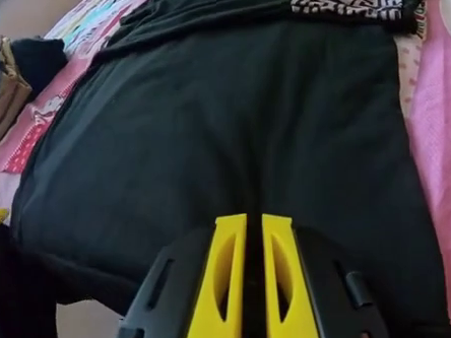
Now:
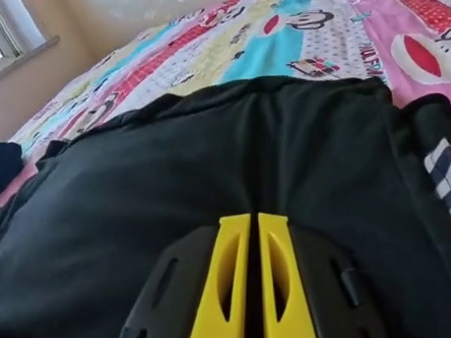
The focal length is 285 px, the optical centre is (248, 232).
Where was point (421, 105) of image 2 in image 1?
moved
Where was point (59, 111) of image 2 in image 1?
[100, 4]
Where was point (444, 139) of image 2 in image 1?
moved
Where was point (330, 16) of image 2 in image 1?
out of view
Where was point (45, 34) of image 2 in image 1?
out of view
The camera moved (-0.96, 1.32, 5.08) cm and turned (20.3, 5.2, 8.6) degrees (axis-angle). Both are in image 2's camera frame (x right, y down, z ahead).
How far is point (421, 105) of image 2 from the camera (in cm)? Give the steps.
Same point in image 1: it moved, so can't triangulate
Estimated depth ~ 15.6 cm
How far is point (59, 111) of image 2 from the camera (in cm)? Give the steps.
Same point in image 1: (100, 4)
Lens distortion: too large to triangulate
Estimated depth ~ 70.7 cm
